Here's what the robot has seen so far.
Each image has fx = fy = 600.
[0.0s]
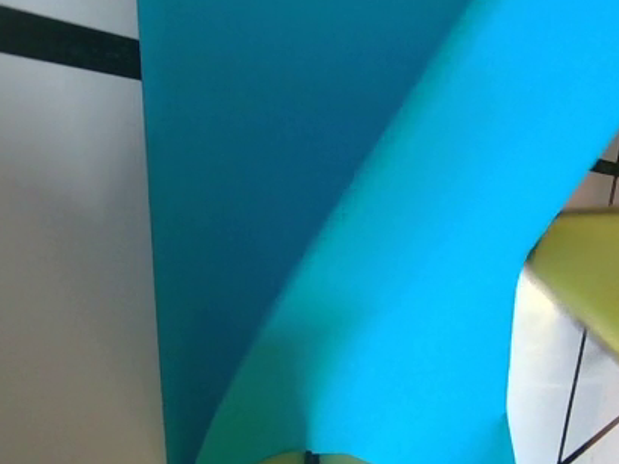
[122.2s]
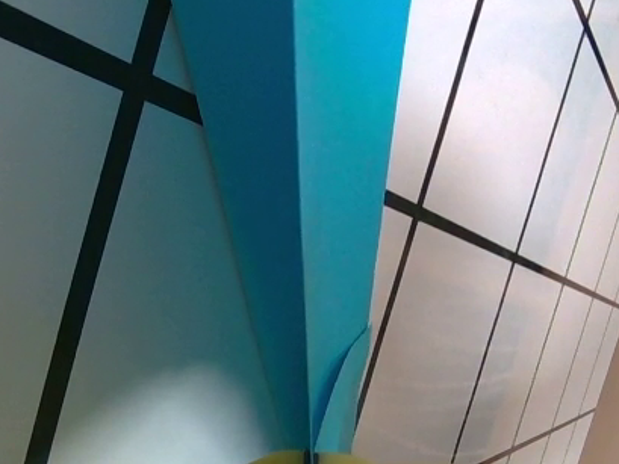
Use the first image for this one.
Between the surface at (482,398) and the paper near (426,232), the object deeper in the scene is the surface at (482,398).
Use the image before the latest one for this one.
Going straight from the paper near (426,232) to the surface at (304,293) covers 1.0 inches.
